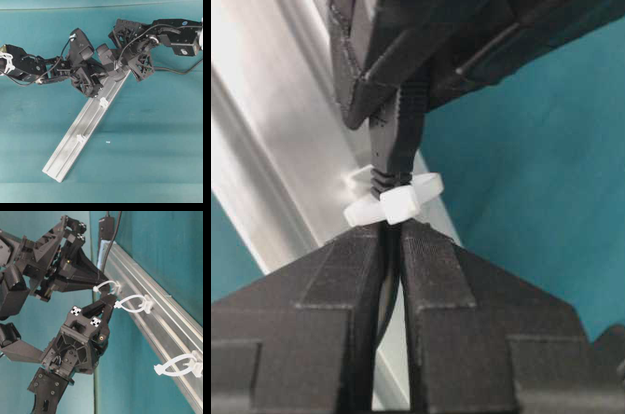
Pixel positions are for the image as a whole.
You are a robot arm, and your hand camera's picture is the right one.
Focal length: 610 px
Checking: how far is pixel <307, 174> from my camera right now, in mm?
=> 182 mm.
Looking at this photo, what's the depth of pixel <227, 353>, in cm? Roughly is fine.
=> Estimated at 7 cm.
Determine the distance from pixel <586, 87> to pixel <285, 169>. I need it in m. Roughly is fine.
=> About 0.12 m apart.
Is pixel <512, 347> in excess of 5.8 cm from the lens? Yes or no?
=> Yes
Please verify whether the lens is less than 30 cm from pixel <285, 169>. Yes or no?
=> Yes
